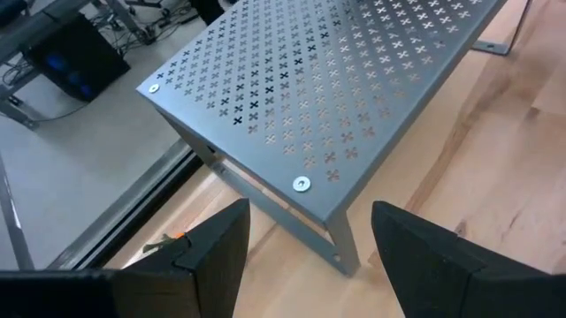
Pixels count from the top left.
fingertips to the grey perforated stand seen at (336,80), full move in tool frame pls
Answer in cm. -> Shift 2.3 centimeters to the right, 4.1 centimeters up and 9.8 centimeters forward.
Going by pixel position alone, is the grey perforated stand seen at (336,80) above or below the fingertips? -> The grey perforated stand seen at (336,80) appears above the fingertips in the image.
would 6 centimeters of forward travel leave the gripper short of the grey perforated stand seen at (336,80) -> Yep.
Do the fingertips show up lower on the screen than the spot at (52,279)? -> Nope.
